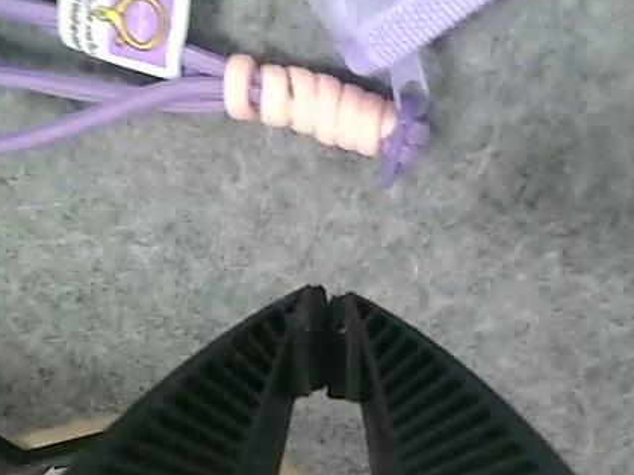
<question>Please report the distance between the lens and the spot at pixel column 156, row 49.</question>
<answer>16.2 cm.</answer>
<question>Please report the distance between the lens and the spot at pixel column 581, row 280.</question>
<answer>19.0 cm.</answer>
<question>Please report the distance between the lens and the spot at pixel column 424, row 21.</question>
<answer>15.2 cm.</answer>
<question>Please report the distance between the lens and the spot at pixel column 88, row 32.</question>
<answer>16.2 cm.</answer>
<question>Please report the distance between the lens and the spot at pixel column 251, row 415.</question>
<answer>9.9 cm.</answer>
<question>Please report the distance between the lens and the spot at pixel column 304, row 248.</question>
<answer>19.3 cm.</answer>
